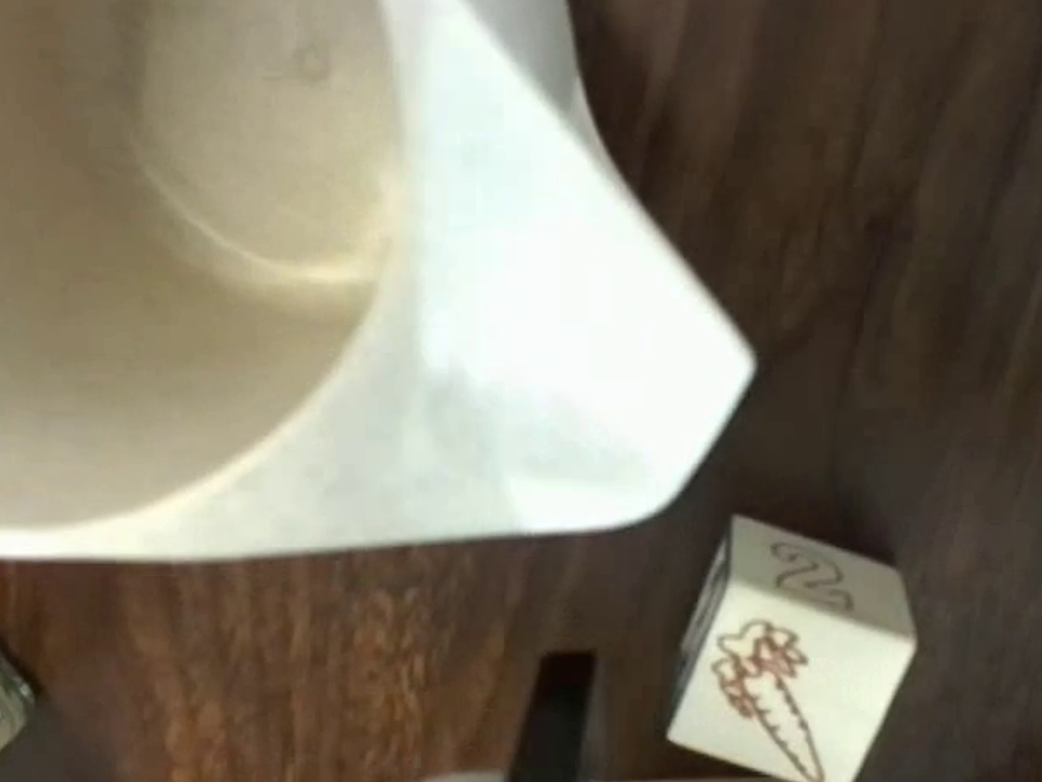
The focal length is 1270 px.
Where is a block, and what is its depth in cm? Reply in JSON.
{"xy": [793, 658], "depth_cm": 18.5}
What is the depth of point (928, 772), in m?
0.231
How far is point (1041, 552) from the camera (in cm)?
21.4
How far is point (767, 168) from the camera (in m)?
0.192
